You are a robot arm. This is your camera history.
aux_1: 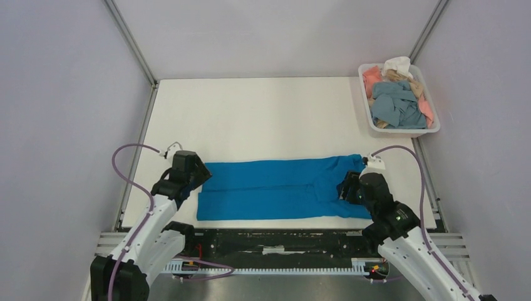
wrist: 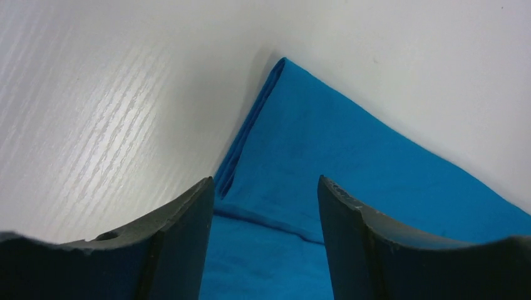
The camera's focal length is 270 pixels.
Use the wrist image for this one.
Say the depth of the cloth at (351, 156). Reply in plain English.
Close to 23.3 cm.
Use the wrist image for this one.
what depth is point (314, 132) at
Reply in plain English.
Approximately 21.7 cm.
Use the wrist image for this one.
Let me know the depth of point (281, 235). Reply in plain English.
Its depth is about 22.6 cm.
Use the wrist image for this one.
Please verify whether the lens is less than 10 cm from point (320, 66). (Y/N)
N
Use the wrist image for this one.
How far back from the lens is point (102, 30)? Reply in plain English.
Around 16.2 cm.
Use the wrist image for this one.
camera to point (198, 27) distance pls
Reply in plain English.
It's about 17.8 cm away.
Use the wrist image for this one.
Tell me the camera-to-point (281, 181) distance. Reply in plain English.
It's 21.6 cm away.
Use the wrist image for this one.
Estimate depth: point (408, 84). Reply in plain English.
Approximately 23.9 cm.
